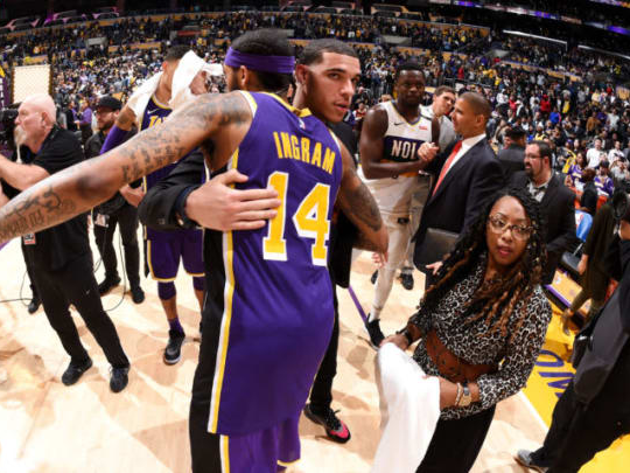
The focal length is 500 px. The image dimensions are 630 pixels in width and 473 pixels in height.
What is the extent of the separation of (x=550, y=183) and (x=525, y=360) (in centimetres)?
250

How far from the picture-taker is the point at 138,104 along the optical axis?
11.0 feet

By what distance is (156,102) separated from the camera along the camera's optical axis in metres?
3.34

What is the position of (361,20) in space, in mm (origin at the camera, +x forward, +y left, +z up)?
(33610, -3049, 14409)

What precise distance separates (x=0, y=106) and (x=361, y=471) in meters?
10.5

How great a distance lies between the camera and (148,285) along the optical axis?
5114mm

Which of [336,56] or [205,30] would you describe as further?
[205,30]

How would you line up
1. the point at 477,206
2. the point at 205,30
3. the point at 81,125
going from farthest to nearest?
the point at 205,30 → the point at 81,125 → the point at 477,206

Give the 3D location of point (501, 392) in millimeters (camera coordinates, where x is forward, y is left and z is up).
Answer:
(1954, -713, -601)

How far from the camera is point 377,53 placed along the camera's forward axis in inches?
1104

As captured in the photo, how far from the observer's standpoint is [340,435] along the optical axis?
9.99 feet

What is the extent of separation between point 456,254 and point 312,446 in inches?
61.7

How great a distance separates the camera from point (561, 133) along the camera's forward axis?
13.8 metres

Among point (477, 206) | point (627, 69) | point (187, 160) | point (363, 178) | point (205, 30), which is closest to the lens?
point (187, 160)

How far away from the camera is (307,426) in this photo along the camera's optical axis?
3.15m

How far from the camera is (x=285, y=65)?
5.54 ft

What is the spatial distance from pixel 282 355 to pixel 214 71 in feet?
7.99

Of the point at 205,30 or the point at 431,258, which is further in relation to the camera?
the point at 205,30

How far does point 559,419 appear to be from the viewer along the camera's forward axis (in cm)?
291

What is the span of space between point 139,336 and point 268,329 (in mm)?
2996

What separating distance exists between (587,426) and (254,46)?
8.16ft

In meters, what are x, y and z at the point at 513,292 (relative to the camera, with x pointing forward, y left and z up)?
(1.96, -0.76, -0.22)
